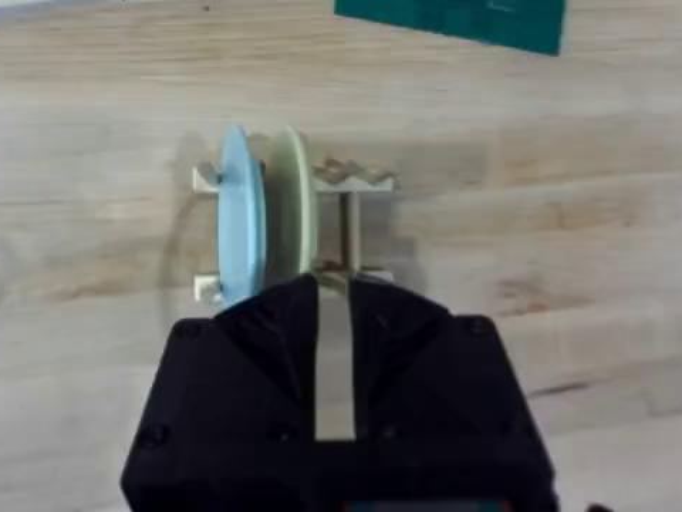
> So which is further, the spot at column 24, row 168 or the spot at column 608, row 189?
the spot at column 608, row 189
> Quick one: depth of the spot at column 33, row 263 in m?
about 0.317 meters
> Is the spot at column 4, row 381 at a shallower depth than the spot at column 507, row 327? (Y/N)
Y
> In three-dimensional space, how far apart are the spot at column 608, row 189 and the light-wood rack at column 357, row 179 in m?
about 0.187 meters
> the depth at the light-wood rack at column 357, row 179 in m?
about 0.332 meters
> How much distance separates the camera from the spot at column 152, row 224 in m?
about 0.327 meters
